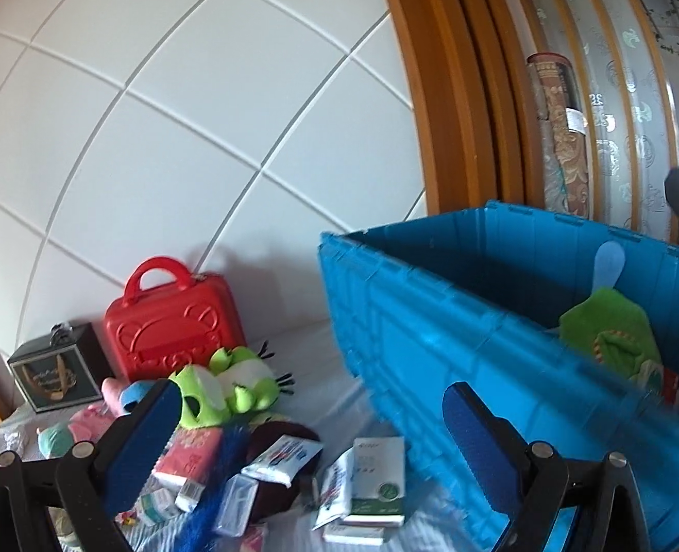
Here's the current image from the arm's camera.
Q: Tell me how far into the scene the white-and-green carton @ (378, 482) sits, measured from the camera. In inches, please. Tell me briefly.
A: Depth: 13.9 inches.
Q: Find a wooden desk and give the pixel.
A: I can't tell, because I don't see any wooden desk.
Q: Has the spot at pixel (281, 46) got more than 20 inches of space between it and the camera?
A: Yes
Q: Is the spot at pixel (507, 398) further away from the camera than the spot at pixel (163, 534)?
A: No
